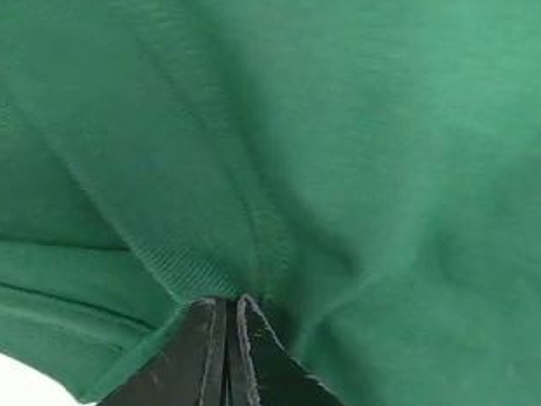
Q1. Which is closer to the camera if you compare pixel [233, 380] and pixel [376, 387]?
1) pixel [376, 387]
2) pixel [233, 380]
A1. 2

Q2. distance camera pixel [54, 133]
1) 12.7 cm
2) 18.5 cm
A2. 1

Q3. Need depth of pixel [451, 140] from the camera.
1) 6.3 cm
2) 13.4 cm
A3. 2

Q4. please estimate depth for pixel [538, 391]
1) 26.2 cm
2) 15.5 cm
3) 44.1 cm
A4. 2

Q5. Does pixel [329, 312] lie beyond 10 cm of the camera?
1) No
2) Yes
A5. 2

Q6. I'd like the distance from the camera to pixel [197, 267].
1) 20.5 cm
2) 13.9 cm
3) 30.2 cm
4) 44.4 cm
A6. 2

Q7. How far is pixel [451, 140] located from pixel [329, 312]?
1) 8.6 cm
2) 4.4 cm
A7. 2

